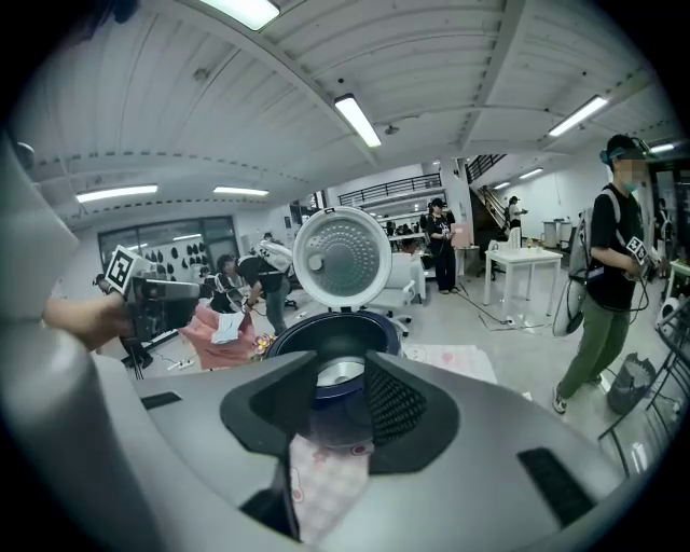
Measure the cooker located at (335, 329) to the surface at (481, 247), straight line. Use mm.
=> That's roughly 3817 millimetres.
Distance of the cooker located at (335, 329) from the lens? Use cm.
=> Looks like 41.7 centimetres.
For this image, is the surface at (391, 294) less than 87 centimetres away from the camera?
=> no
